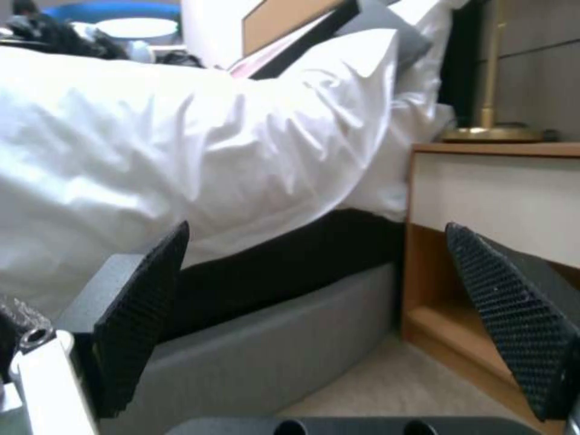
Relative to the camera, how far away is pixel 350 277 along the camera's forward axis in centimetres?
73.1

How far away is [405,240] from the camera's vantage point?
0.806 metres

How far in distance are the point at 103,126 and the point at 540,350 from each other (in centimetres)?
49.0

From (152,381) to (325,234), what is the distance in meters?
0.390

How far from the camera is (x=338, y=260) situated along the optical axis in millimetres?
692

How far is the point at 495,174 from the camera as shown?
60.1 centimetres

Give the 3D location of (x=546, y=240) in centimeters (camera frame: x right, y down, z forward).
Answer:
(47.4, 3.2, 54.3)

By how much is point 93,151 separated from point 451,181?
0.698m

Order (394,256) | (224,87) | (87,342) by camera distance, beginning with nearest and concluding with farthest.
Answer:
(87,342)
(224,87)
(394,256)

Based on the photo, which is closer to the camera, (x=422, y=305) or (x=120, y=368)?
(x=120, y=368)

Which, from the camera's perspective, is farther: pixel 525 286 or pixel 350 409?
pixel 350 409

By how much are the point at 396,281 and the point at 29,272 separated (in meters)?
0.798

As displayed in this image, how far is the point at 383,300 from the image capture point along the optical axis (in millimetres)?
814

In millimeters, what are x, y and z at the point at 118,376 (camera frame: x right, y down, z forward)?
(-47, 32, 79)

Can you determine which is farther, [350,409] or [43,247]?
[350,409]

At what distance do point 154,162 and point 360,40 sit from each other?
43.8 centimetres

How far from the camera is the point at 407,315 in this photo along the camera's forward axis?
32.33 inches

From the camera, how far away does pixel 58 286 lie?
39.0 centimetres

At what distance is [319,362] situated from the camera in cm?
68.5

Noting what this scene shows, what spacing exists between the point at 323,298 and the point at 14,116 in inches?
22.49

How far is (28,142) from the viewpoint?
1.241 ft

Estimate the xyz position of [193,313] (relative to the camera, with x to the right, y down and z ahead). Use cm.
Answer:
(-17.3, 12.8, 52.0)

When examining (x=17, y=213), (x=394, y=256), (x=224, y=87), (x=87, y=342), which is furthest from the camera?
(x=394, y=256)
